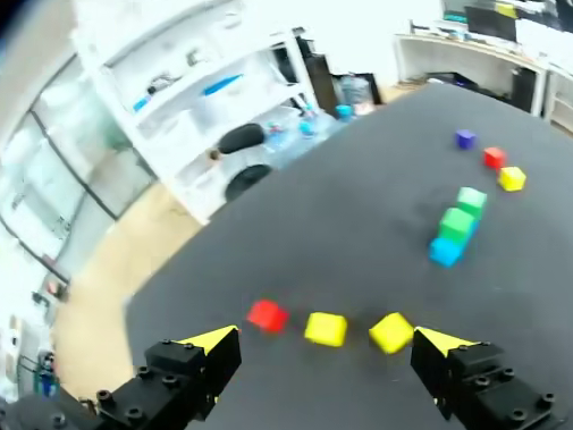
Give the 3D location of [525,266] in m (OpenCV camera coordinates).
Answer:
(0.315, 0.058, 0.191)

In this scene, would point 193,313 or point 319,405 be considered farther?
point 193,313

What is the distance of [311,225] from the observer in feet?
1.246

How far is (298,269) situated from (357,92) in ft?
6.564

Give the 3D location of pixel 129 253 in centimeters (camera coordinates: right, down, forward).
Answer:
(-168.4, 34.2, 212.0)

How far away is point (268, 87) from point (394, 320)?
6.069ft

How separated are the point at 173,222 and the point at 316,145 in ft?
6.335

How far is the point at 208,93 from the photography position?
1445 millimetres

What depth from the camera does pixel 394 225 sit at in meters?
0.322

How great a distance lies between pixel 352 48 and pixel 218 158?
177.6 centimetres

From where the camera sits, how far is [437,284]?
0.240 m

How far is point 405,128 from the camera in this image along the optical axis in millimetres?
477

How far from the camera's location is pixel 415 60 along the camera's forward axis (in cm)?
233.0

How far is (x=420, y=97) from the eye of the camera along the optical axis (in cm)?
57.8

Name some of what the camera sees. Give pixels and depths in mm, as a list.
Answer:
- red cube (267,317): 270 mm

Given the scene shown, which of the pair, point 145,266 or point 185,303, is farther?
point 145,266

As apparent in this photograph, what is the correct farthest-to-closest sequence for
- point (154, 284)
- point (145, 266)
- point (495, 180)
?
point (145, 266) → point (154, 284) → point (495, 180)

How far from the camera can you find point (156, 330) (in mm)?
357
